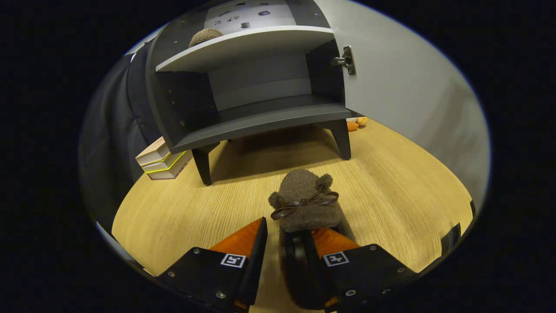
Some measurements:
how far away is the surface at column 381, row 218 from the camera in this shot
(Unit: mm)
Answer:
150
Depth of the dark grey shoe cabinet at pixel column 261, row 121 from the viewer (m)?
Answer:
0.207
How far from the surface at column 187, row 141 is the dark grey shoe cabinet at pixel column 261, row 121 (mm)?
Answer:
136
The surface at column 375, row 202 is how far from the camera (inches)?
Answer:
6.8
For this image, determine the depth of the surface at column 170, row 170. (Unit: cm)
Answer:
30.9
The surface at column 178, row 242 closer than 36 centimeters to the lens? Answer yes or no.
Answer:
Yes
